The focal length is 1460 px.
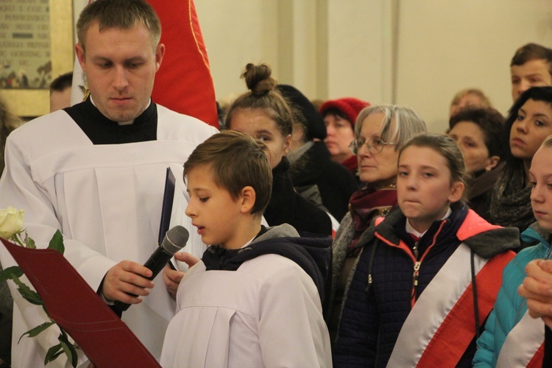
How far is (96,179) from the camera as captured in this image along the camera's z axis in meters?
5.27

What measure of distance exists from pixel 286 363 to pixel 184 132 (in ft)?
5.69

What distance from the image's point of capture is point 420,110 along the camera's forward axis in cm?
1451

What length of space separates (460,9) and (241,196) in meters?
10.2

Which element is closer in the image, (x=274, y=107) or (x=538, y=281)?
(x=538, y=281)

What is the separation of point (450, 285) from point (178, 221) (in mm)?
1121

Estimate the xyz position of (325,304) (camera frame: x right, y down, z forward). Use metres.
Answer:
(0.22, 0.53, 6.42)

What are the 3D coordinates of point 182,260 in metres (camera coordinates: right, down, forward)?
(-0.32, 0.26, 5.05)

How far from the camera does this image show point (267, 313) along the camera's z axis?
4290 mm

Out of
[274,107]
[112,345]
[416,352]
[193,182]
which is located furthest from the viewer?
[274,107]

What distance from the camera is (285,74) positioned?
13898mm

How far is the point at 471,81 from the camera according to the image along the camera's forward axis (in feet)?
47.7

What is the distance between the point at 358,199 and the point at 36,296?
2669 mm

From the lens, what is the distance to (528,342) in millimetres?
4752

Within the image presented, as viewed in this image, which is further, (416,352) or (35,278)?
(416,352)

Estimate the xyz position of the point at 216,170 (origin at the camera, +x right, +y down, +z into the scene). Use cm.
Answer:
(-18, -4, 454)

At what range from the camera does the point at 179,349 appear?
4.50 metres

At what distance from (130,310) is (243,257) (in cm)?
90

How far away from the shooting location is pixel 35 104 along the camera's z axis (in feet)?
38.2

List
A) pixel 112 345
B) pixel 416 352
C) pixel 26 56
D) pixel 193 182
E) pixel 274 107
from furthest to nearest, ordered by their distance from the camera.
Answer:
pixel 26 56, pixel 274 107, pixel 416 352, pixel 193 182, pixel 112 345

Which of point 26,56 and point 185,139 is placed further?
point 26,56

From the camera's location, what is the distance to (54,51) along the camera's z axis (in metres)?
11.8

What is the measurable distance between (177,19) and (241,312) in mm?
2540
